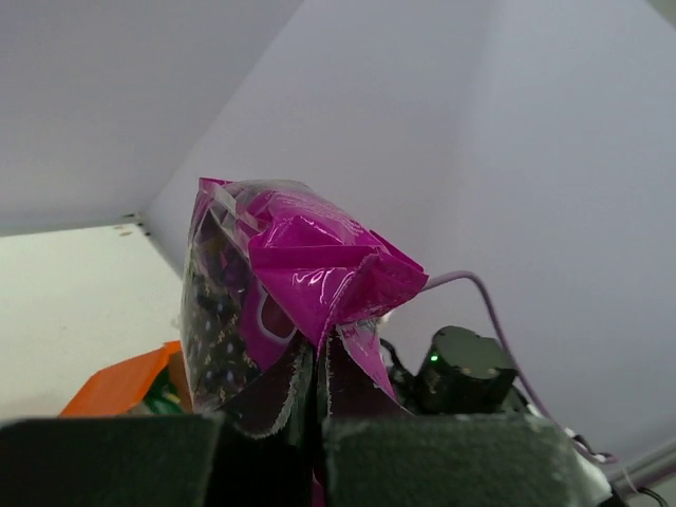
Depth estimate for the spot at 68,166, please. Measure in cm. Leave out the unit.
68
depth from camera for the spot at 491,244
Measure in cm. Leave out the unit.
74
How far does the spot at 141,267 lie from the point of view of this shot? Measure in cm. Leave out the unit.
83
How far away from the viewer does the spot at 146,464 sit? Measure in cm. Leave out the unit.
3
Estimate depth: the spot at 205,172. Measure in cm. Leave out the unit.
91
closer one? the spot at 483,143 / the spot at 20,99
spot at 20,99
